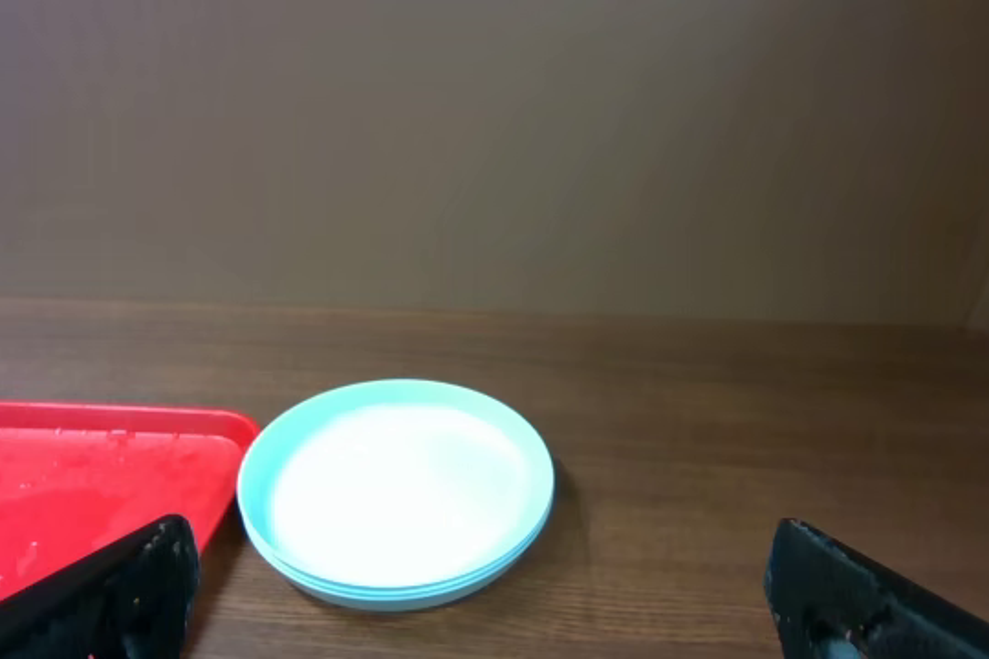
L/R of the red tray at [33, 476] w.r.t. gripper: Left
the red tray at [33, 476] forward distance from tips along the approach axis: 0.225m
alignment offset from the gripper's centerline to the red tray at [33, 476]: 0.284m left; 0.169m down
